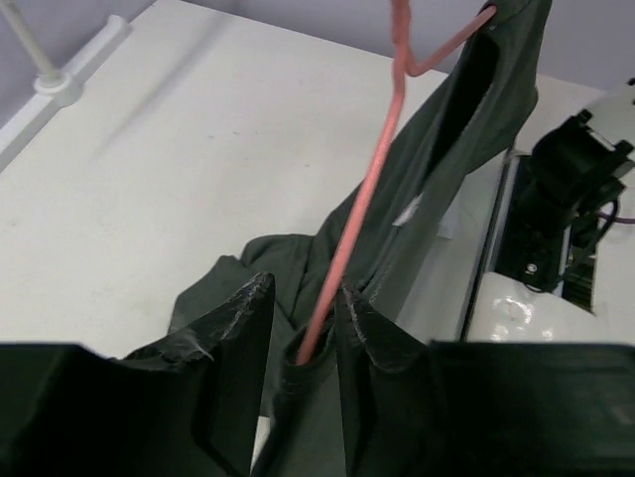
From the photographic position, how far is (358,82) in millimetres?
635

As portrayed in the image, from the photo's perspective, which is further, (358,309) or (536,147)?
(536,147)

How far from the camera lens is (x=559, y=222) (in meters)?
0.45

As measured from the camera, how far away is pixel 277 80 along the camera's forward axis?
63.5 centimetres

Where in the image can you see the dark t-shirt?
[382,253]

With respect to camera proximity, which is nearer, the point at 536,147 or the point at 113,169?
the point at 536,147

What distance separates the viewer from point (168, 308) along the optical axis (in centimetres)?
43.5

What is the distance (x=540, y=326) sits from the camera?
424mm

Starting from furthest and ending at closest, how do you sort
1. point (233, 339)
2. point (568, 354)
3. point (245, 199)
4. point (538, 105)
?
point (538, 105) > point (245, 199) > point (233, 339) > point (568, 354)

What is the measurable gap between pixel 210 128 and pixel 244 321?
21.11 inches

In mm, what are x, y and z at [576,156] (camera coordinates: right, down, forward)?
(252, -83, 375)

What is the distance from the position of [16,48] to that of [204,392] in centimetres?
71.2

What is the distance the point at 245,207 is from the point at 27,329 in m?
0.28

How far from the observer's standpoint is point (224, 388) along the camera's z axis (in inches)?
2.89

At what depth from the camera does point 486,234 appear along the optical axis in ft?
1.62

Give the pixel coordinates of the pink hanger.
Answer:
(362, 190)

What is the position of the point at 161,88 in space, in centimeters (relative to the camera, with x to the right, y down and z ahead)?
(-25.1, -24.6, 62.1)

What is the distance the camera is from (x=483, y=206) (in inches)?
20.22

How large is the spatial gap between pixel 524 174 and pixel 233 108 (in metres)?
0.43
